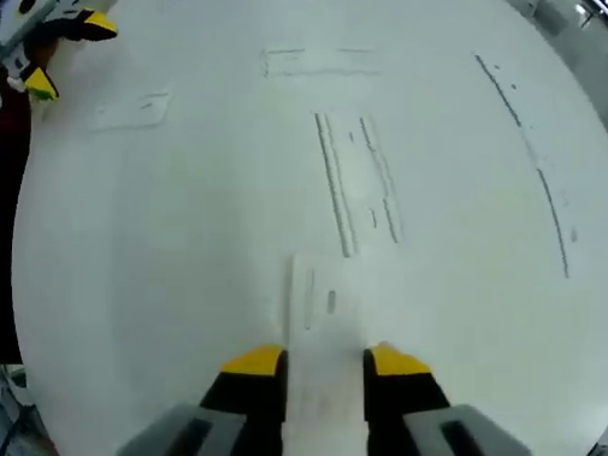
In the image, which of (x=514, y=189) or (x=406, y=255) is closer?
(x=406, y=255)

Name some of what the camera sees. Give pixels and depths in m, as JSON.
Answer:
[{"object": "white socket holder cover", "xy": [326, 330], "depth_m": 0.133}, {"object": "desk", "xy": [176, 223], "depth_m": 0.144}]

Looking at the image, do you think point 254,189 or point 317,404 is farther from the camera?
point 254,189

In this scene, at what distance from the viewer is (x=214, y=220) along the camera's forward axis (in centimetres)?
14.6

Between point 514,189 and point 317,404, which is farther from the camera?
point 514,189

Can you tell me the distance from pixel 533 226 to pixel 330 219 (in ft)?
0.63

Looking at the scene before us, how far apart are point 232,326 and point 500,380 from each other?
202 millimetres

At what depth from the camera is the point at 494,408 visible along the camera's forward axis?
120mm

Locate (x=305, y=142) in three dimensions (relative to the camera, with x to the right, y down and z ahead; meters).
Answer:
(0.000, -0.057, 0.163)

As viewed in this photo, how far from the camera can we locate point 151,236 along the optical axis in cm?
14.1

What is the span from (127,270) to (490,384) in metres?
0.27

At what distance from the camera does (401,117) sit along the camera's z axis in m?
0.17

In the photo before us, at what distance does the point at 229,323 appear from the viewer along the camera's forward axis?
0.434 feet

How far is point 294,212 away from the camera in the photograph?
150 mm

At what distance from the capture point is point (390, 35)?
0.682 feet

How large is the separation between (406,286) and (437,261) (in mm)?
29

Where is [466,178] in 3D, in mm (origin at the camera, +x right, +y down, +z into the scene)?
(125, -39, 165)

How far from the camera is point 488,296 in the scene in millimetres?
143
